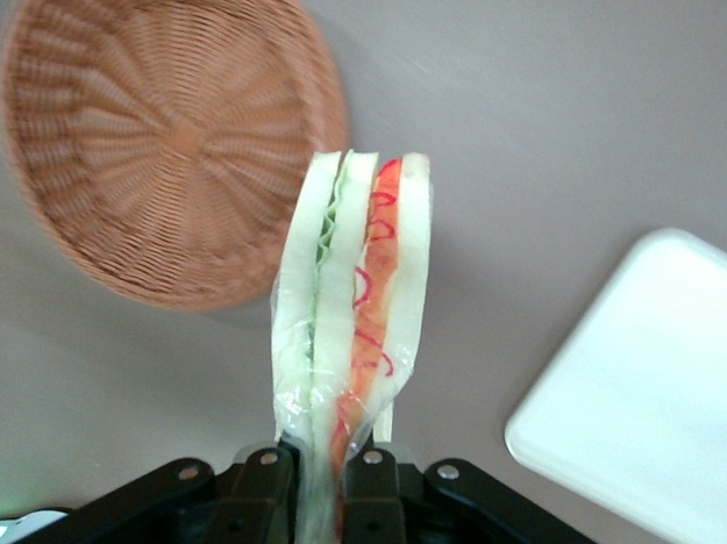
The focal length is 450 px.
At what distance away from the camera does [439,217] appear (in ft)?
1.35

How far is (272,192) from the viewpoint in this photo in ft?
1.34

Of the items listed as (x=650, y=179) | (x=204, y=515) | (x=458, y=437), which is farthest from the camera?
(x=458, y=437)

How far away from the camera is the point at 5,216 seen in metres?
0.46

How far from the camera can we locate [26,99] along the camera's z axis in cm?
38.2

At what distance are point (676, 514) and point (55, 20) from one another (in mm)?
734

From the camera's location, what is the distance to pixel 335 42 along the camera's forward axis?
38.0 cm

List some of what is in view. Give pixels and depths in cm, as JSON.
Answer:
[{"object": "sandwich", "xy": [353, 316], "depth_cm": 13.4}]

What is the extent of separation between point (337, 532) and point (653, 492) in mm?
482

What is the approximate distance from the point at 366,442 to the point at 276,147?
12.77 inches

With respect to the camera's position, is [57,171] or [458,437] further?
[458,437]

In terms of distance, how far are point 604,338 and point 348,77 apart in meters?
0.33

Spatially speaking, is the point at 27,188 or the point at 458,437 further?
the point at 458,437

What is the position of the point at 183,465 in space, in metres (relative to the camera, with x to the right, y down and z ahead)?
(-0.044, 0.047, 0.109)

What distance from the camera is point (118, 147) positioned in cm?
41.5

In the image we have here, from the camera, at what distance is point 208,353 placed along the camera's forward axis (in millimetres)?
473

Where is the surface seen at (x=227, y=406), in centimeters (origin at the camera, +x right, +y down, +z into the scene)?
(-14.7, 14.6, 48.8)

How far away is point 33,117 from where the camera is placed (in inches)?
15.32
